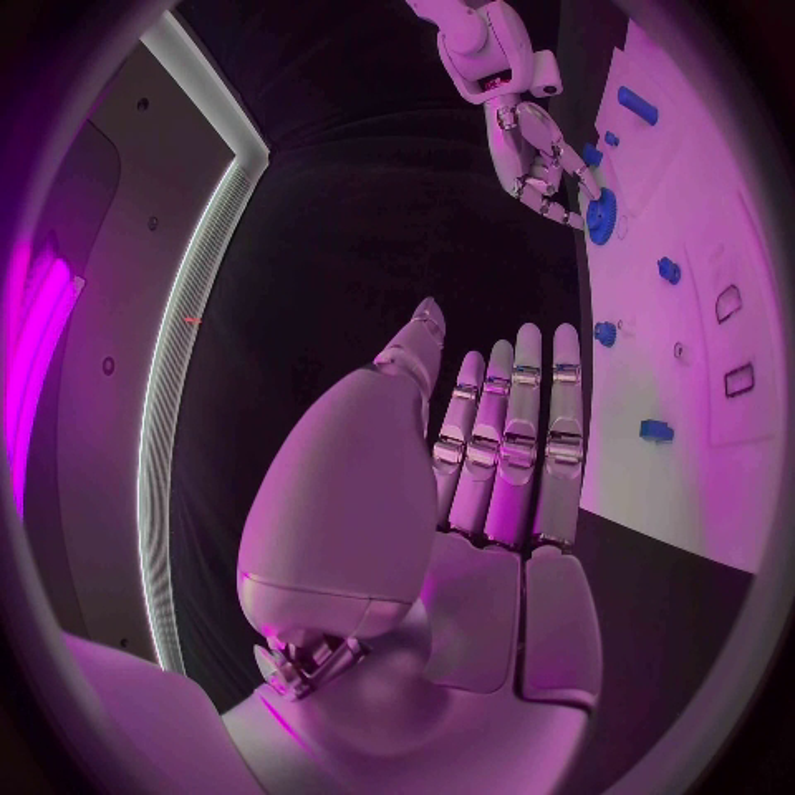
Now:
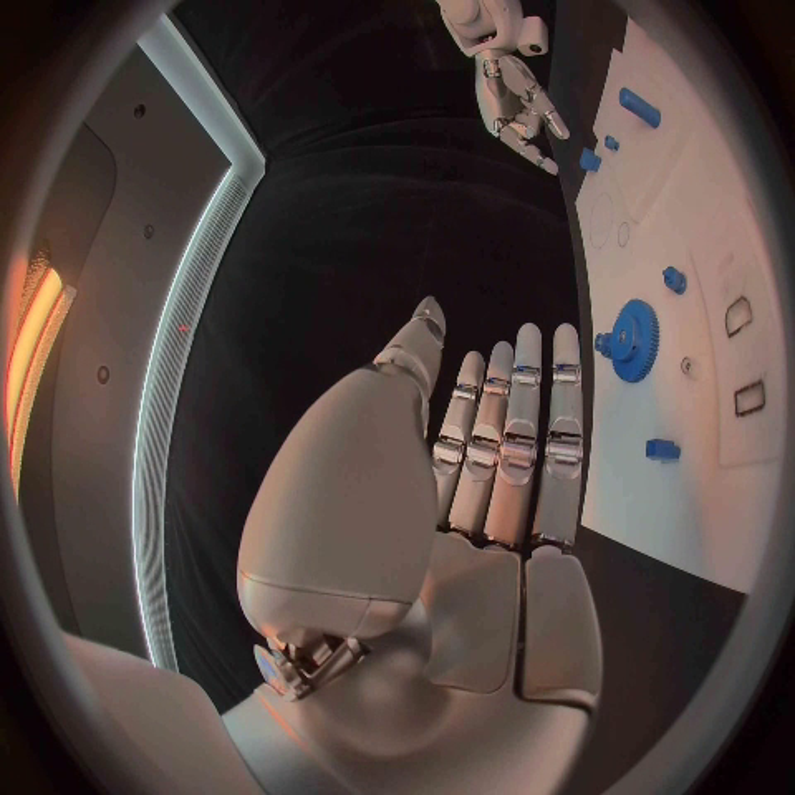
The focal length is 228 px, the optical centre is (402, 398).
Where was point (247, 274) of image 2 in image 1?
[252, 265]
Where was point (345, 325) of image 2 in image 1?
[350, 315]
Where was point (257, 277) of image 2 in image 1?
[262, 268]
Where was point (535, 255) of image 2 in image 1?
[538, 248]
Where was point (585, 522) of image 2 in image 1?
[582, 505]
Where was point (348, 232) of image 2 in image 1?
[353, 223]
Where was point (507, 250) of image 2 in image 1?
[510, 242]
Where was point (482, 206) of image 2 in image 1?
[486, 198]
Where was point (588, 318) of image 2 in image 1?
[588, 309]
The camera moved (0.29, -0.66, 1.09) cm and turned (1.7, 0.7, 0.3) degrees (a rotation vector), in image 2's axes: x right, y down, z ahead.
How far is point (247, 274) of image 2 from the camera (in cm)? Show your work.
In image 1: (252, 265)
Lens distortion: too large to triangulate
Depth ~ 88.3 cm
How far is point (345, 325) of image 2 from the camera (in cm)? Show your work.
In image 1: (350, 315)
Lens distortion: too large to triangulate
Depth ~ 66.7 cm
